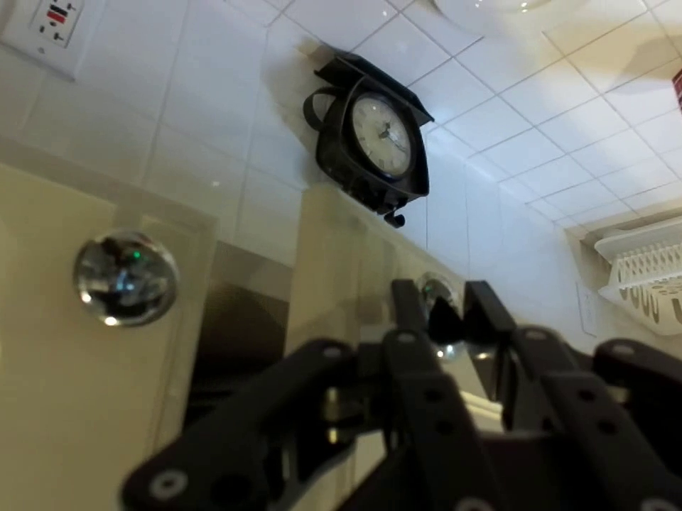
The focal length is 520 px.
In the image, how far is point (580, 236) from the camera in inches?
47.65

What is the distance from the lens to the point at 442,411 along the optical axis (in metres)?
0.093

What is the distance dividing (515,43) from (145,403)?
2.298ft

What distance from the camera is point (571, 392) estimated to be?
0.098 metres

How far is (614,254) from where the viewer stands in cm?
121.8

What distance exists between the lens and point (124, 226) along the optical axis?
0.175 m

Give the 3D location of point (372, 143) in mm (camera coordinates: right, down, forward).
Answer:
(44, -156, 722)

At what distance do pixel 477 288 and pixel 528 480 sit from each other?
0.263 feet

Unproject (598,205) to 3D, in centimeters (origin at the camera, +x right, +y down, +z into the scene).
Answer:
(53.6, -10.4, 107.7)

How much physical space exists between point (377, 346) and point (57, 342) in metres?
0.094

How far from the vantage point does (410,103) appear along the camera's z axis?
30.77 inches

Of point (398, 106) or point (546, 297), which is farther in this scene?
point (546, 297)

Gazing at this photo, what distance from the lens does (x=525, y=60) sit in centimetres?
73.0

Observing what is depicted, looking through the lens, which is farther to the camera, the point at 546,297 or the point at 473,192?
the point at 546,297

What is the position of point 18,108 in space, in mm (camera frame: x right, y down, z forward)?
(-280, -128, 458)

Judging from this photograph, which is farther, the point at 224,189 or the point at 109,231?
the point at 224,189

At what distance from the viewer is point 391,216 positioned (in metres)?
0.725

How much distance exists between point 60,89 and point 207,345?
1.072ft

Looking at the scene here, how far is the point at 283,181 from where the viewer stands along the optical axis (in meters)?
0.650

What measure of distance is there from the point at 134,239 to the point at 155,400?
0.173 feet

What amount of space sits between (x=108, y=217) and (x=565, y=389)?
145 millimetres

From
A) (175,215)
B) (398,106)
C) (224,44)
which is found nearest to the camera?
(175,215)

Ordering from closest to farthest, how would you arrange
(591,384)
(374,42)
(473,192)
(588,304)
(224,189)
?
1. (591,384)
2. (224,189)
3. (374,42)
4. (473,192)
5. (588,304)
